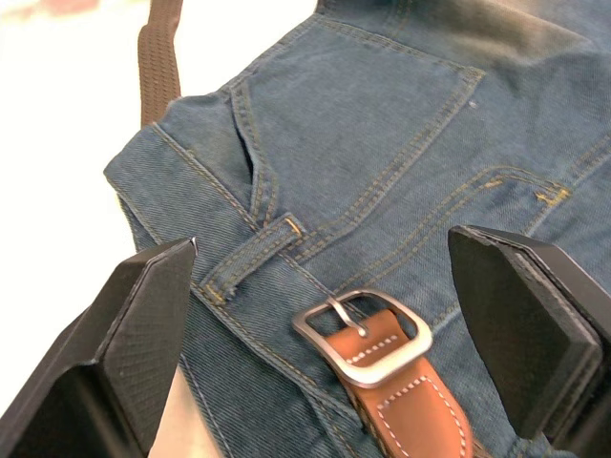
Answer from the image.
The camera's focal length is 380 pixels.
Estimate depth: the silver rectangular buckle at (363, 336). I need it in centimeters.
13.7 centimeters.

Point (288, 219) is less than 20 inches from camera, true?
Yes.

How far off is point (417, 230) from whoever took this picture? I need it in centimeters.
The depth is 18.4 centimeters.

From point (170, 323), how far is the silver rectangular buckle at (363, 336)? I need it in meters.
It's about 0.077 meters.

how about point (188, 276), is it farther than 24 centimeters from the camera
No.

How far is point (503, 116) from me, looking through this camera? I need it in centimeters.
Roughly 22.6 centimeters from the viewpoint.

